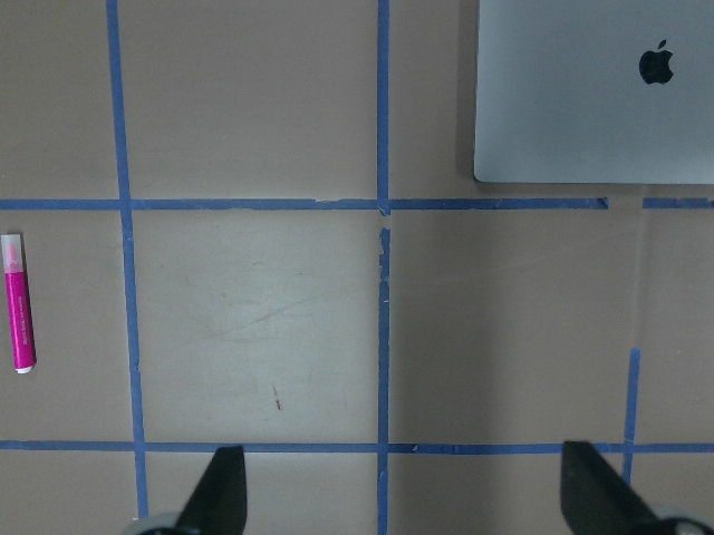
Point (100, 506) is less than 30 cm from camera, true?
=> no
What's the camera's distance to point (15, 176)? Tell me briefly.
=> Close to 47.8 cm.
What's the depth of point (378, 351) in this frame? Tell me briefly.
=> 49.7 cm.
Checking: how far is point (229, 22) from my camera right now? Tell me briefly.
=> That's 45.4 cm.
